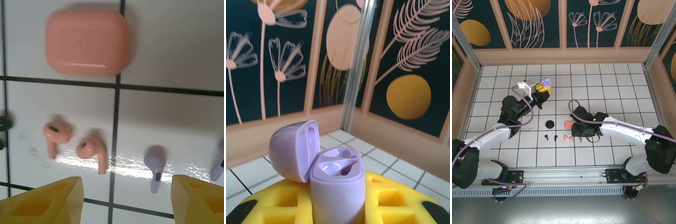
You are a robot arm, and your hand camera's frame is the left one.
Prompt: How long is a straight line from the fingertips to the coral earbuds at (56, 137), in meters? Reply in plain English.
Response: Measured from the fingertips, the coral earbuds at (56, 137) is 0.088 meters away.

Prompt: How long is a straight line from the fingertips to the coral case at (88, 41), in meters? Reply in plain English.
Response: Measured from the fingertips, the coral case at (88, 41) is 0.093 meters away.

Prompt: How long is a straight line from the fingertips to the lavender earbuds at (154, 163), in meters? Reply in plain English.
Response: Measured from the fingertips, the lavender earbuds at (154, 163) is 0.066 meters away.

